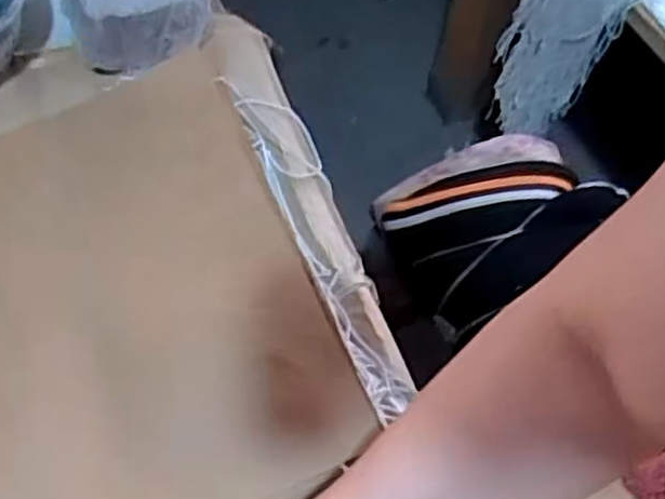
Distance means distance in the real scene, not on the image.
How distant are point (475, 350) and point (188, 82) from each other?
0.354 metres

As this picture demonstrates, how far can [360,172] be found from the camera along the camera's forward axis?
1.793m

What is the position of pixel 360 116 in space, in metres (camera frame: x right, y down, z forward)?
(0.052, -0.275, 1.730)

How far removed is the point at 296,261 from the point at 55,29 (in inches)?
18.08

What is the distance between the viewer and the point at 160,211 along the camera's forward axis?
1.849 feet

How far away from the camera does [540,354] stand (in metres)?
0.345

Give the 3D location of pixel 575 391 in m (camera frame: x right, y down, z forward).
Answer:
(0.103, 0.063, 0.335)

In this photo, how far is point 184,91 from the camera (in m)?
0.601

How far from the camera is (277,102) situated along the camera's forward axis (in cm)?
73.7

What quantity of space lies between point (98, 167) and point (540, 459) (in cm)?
40.0

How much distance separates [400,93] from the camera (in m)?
1.782

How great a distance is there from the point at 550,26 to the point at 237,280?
2.822 feet

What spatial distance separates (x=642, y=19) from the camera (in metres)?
1.106

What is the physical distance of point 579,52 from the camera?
1195 mm

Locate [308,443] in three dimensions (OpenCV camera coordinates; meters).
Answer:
(-0.015, 0.119, 0.453)

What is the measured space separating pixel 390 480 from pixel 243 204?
26.4 cm

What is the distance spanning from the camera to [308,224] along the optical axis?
0.646 meters
